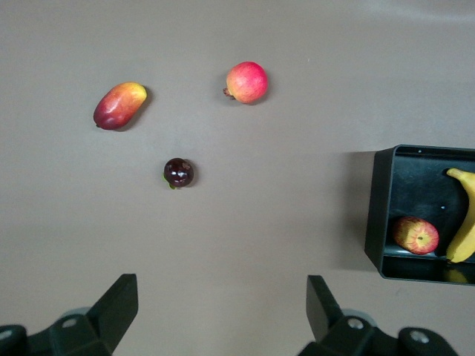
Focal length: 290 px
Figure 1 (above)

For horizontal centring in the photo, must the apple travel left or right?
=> left
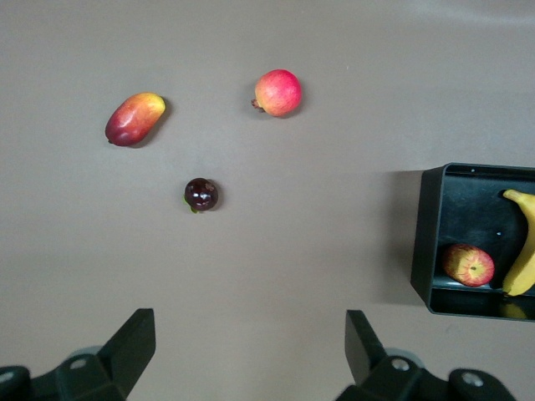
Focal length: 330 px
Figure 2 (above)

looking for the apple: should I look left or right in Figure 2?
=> right
